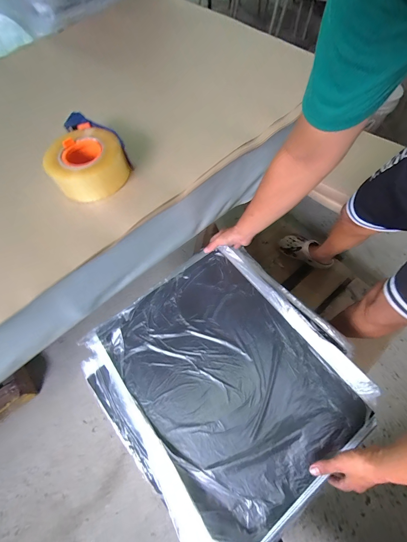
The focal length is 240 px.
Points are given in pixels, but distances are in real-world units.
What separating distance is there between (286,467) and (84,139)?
2.343 ft

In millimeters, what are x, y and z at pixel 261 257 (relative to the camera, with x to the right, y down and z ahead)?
(261, -61, 1064)

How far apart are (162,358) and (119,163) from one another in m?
0.410

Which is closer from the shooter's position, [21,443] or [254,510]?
[254,510]

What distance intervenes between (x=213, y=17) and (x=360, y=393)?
5.430 ft

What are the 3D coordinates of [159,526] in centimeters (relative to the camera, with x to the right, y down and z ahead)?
(-15.4, 89.8, 83.8)

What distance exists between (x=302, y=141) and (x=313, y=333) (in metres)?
0.414

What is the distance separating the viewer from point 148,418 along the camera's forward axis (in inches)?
19.19

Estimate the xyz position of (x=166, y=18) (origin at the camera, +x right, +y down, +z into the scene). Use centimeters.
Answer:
(-15.6, -107.1, 101.1)

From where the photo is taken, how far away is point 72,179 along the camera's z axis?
0.388 meters

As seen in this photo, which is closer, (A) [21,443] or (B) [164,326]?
(B) [164,326]

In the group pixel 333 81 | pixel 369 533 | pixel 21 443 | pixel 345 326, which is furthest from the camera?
pixel 21 443

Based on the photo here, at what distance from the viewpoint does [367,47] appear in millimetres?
205

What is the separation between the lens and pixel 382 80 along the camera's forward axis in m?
0.218

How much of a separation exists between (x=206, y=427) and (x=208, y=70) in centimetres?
162.3

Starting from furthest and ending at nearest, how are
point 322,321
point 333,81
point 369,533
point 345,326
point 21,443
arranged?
point 21,443, point 369,533, point 345,326, point 322,321, point 333,81

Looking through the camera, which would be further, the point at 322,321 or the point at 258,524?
the point at 322,321

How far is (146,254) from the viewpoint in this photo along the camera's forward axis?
0.520m

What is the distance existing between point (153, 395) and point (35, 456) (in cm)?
84.0

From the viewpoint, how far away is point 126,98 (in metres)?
1.141

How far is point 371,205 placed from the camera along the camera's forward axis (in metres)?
0.535

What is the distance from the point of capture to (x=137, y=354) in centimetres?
54.5

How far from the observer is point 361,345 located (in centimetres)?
85.2
